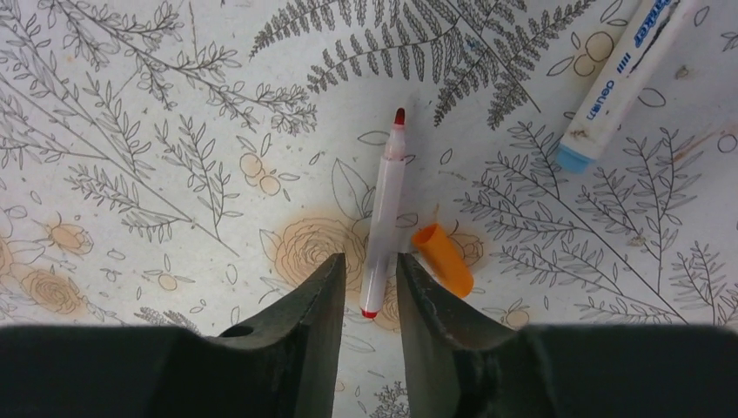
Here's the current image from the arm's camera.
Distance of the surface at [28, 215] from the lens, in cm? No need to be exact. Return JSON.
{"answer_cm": 17}
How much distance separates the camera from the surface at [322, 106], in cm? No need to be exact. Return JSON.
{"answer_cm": 13}
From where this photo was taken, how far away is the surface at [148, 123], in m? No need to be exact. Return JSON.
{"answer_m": 0.14}
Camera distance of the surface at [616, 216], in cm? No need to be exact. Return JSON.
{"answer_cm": 14}
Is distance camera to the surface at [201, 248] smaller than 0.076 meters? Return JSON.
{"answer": false}
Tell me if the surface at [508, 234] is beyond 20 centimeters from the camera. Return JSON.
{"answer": false}
